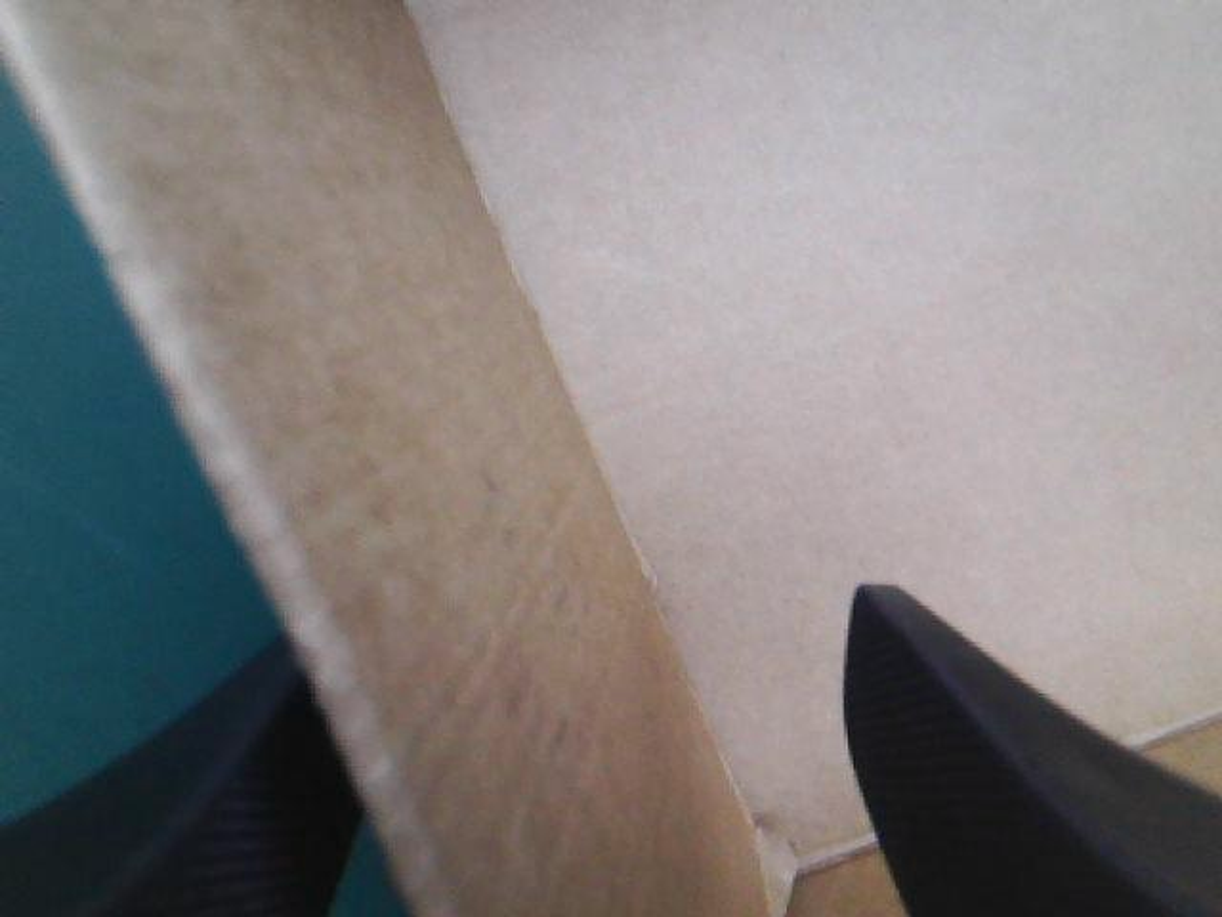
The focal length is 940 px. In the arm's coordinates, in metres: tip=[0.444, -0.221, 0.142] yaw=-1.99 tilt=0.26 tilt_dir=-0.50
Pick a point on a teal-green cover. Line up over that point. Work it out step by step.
Teal-green cover: at (96, 480)
Spot straight below the gripper: (605, 555)
Gap right in the image ≈ -0.091 m
Gap up in the image ≈ 0.017 m
Image right, in the arm's axes = (cos(yaw), sin(yaw)) = (cos(-1.99), sin(-1.99)) = (-0.407, -0.913)
Image up, in the arm's axes = (-sin(yaw), cos(yaw)) = (0.913, -0.407)
Move = gap right × image right + gap up × image up = -0.091 × (-0.407, -0.913) + 0.017 × (0.913, -0.407) = (0.053, 0.076) m
Goal = tip + move = (0.444, -0.221) + (0.053, 0.076) = (0.497, -0.145) m
Length of the move = √(0.053² + 0.076²) = 0.093 m
Lined up before the move (within 0.02 m)? 0.093 ≥ 0.02, so no
